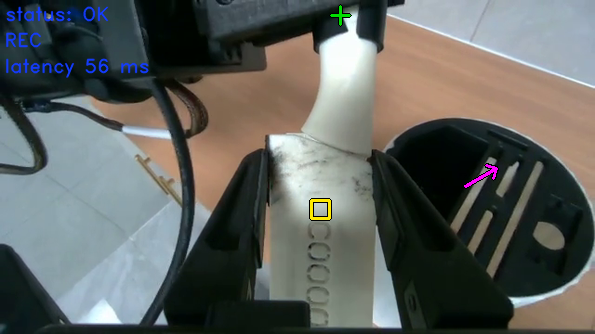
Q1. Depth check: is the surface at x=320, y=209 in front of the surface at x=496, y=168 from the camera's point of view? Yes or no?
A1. Yes

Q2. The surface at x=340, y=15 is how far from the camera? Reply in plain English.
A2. The image puts the surface at x=340, y=15 at a depth of 0.122m.

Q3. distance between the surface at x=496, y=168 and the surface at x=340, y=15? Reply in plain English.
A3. Between the surface at x=496, y=168 and the surface at x=340, y=15, the distance is 0.198m.

